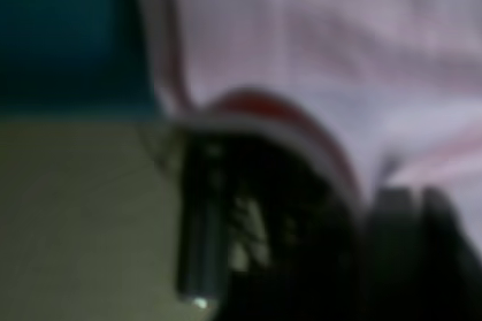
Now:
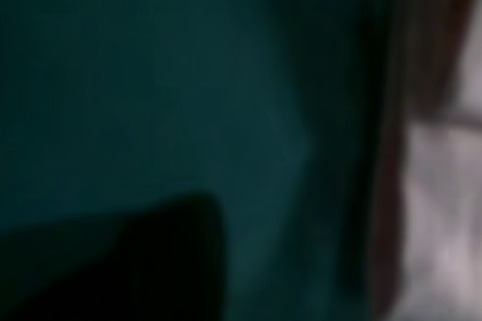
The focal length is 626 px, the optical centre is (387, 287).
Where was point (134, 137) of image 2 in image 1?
out of view
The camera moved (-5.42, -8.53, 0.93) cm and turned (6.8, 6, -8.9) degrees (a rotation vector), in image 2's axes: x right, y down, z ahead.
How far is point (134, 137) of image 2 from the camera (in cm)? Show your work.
Same point in image 1: out of view, so can't triangulate
Depth ≈ 10.7 cm
